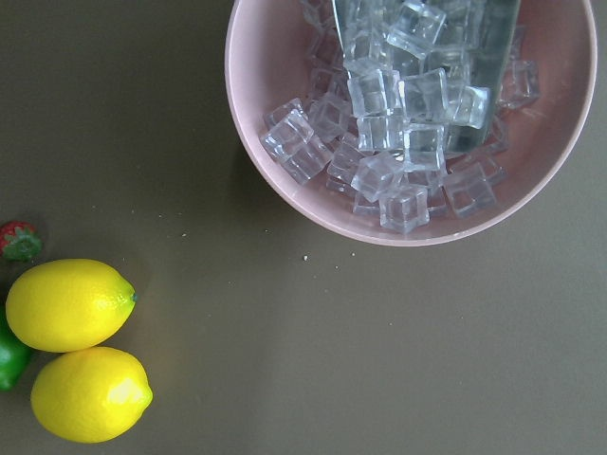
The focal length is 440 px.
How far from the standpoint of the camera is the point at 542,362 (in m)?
0.339

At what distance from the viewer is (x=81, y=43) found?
13.70 inches

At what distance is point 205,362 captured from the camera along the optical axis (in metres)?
0.359

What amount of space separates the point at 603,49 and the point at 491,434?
307 millimetres

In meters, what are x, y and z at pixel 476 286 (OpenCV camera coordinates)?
(0.134, 0.047, 0.339)

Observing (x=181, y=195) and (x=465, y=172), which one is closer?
(x=465, y=172)

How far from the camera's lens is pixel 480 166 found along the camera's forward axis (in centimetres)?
26.1

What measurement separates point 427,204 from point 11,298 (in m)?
0.287

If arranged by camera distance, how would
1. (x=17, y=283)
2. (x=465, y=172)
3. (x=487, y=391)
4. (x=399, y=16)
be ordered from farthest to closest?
1. (x=487, y=391)
2. (x=17, y=283)
3. (x=465, y=172)
4. (x=399, y=16)

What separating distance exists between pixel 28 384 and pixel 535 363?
1.354 ft

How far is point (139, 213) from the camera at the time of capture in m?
0.354

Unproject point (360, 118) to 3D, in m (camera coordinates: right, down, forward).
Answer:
(0.034, -0.063, 0.257)

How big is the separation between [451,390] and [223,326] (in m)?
0.189

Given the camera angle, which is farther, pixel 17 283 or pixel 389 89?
pixel 17 283

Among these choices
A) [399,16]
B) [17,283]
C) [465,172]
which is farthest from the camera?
[17,283]

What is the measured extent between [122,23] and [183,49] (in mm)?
53

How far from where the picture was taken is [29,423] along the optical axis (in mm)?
370

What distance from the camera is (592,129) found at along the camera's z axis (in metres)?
0.327

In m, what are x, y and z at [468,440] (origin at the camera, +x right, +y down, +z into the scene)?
(0.131, 0.171, 0.347)

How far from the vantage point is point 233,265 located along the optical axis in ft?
1.153

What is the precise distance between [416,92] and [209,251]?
20.0 cm

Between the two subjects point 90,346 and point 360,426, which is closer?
point 90,346

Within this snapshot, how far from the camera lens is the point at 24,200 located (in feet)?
1.180
